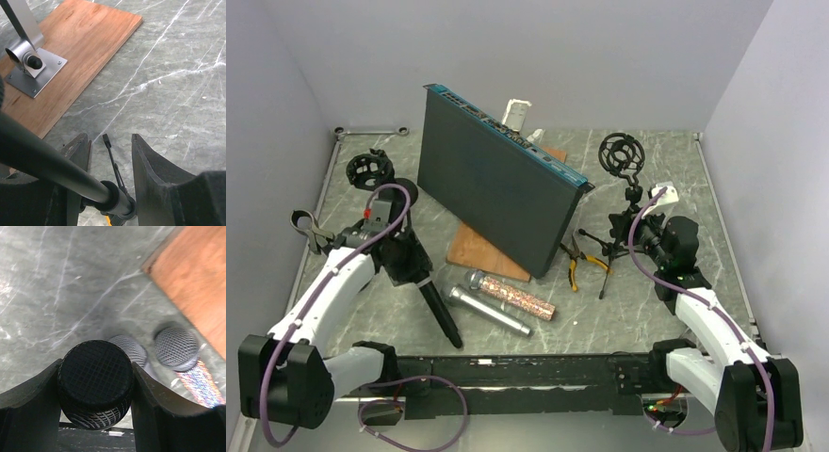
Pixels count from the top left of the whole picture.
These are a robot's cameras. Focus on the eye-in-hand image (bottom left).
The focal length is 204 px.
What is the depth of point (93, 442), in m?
0.344
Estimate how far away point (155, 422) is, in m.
0.066
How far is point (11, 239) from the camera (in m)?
0.163
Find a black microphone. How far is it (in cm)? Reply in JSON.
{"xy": [96, 388], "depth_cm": 11.0}
